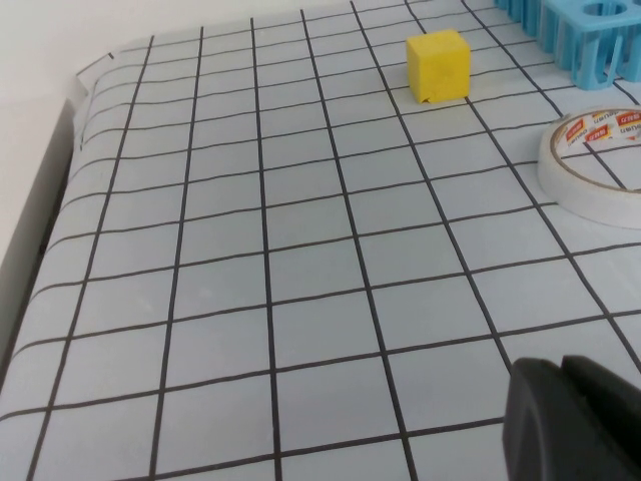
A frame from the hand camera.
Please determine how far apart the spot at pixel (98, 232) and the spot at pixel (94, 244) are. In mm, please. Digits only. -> 10
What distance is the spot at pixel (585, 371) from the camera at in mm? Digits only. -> 106
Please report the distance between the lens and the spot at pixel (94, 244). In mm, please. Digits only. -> 364
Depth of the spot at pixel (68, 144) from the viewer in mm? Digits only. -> 609
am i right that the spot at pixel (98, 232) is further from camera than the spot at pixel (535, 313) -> Yes.
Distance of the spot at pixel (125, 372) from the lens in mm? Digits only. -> 283
